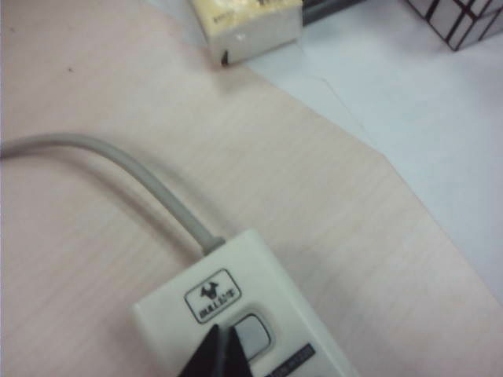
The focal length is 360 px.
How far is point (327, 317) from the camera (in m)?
0.159
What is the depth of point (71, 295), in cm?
16.3
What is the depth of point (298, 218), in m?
0.177
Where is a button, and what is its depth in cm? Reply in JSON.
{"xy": [252, 333], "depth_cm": 12.4}
